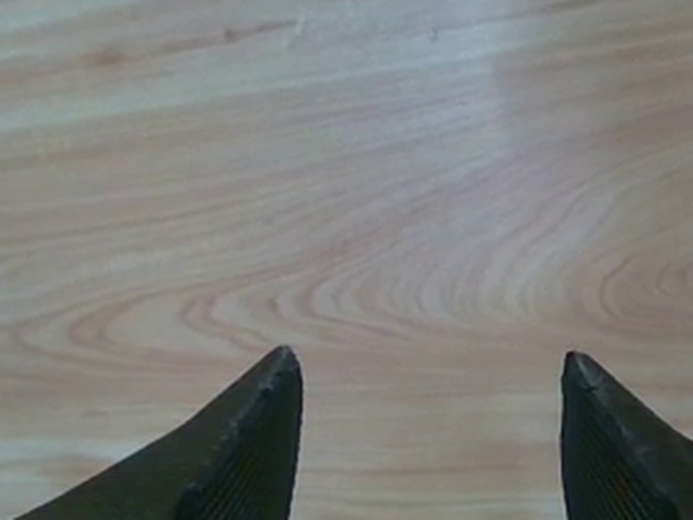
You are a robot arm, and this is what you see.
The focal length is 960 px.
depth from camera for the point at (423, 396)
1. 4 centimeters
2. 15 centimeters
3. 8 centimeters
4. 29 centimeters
4
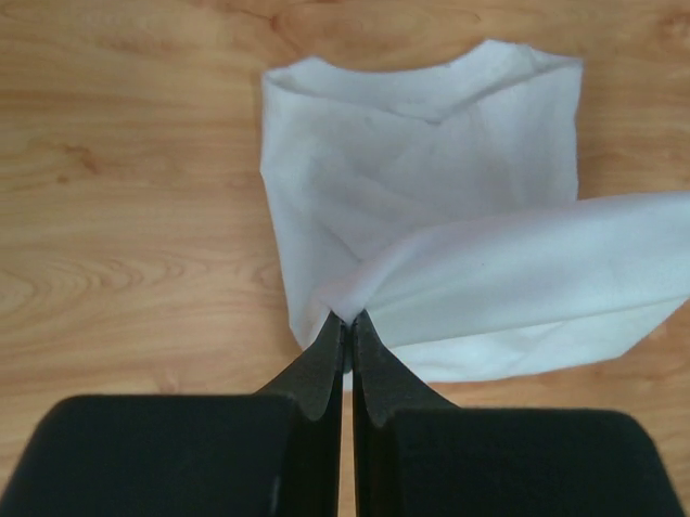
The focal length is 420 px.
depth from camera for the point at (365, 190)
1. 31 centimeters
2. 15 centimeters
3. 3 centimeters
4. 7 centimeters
1
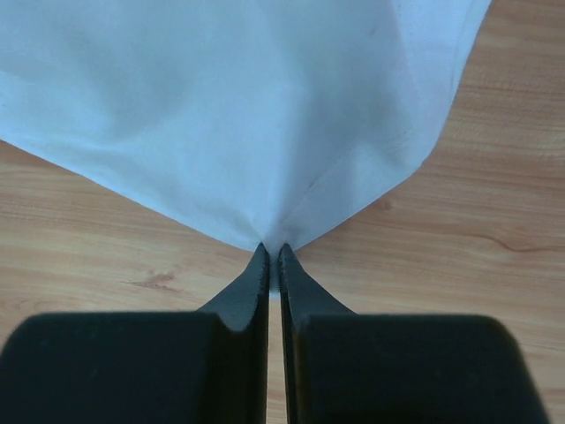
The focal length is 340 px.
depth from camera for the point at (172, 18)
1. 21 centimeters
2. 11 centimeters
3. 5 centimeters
2
